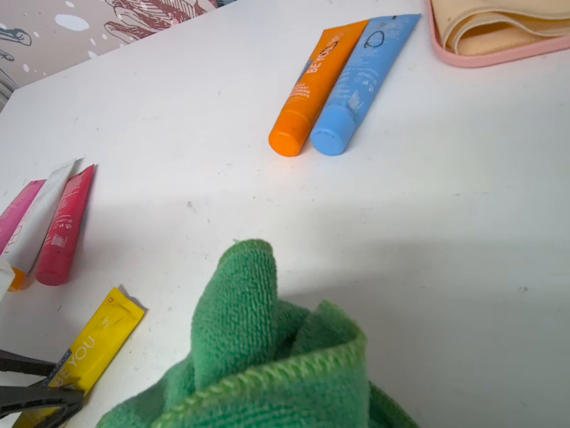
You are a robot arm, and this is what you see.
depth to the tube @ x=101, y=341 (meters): 0.22
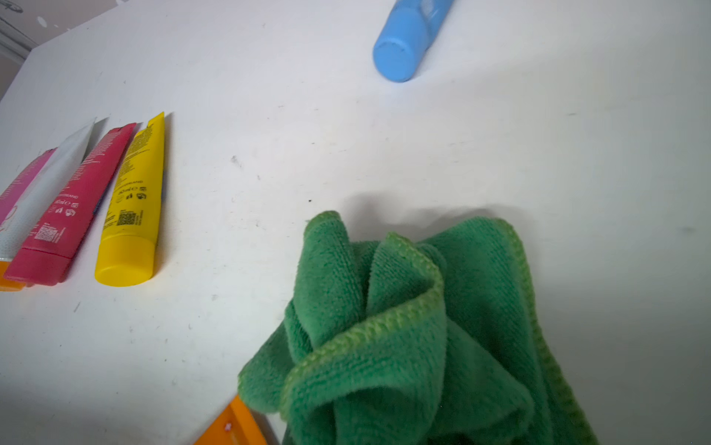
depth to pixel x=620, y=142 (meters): 0.10
